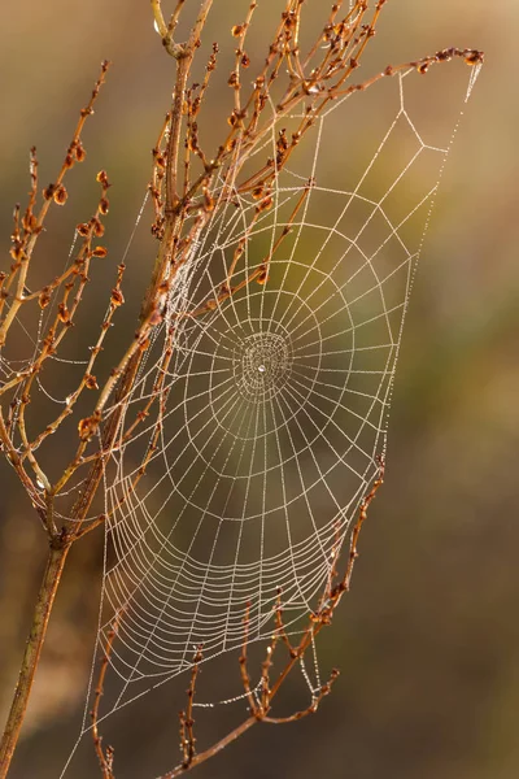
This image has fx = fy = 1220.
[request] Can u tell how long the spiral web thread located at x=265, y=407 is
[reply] 26.0 centimeters
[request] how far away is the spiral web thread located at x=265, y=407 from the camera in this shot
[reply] 44.3 centimeters
